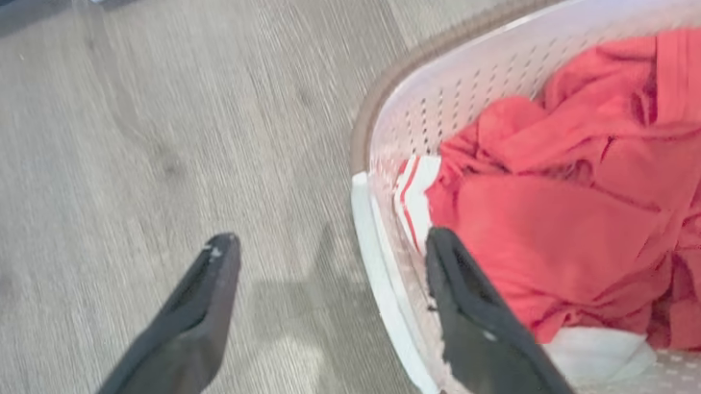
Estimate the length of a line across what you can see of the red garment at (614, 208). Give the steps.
Actual span ≈ 19.6 cm
Edges: (567, 64), (661, 347)
Span in the image = √((661 - 567)² + (347 - 64)²) = 298 px
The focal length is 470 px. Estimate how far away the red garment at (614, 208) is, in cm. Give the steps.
Distance from the camera = focal length · actual span / span in the image = 470 · 19.6 / 298 = 30.9 cm
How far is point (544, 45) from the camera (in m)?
0.284
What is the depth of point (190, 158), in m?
0.435
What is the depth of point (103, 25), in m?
0.473
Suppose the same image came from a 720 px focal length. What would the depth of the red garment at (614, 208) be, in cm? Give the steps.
Distance from the camera = focal length · actual span / span in the image = 720 · 19.6 / 298 = 47.4 cm
